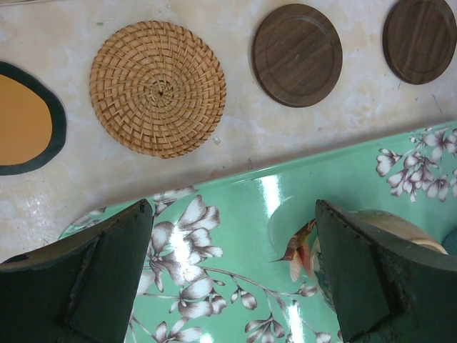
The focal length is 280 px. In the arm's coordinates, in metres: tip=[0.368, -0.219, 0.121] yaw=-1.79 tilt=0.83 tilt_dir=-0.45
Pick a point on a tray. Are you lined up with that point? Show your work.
Tray: pixel (214, 179)
Going straight down, the gripper lands at: (208, 187)
Error right in the picture ≈ 0.005 m
Error up in the picture ≈ 0.006 m
Picture right, in the arm's axes = (cos(yaw), sin(yaw)) = (cos(-1.79), sin(-1.79)) = (-0.217, -0.976)
Picture up, in the arm's axes = (-sin(yaw), cos(yaw)) = (0.976, -0.217)
Move = error right × picture right + error up × picture up = 0.005 × (-0.217, -0.976) + 0.006 × (0.976, -0.217) = (0.005, -0.006) m
Goal = tip + move = (0.368, -0.219) + (0.005, -0.006) = (0.373, -0.225) m
Distance to move = √(0.005² + (-0.006)²) = 0.008 m
Lined up (within 0.02 m)? 0.008 < 0.02, so yes
